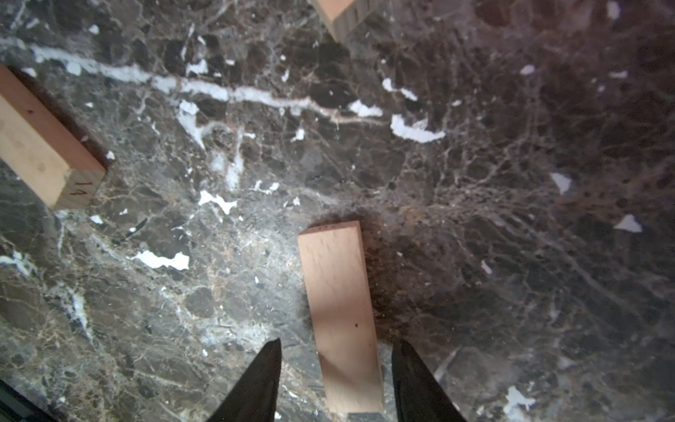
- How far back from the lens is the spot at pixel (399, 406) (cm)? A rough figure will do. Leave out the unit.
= 9
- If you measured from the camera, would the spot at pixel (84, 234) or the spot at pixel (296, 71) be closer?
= spot at pixel (296, 71)
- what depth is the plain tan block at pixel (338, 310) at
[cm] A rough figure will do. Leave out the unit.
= 10
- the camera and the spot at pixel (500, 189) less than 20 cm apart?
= yes
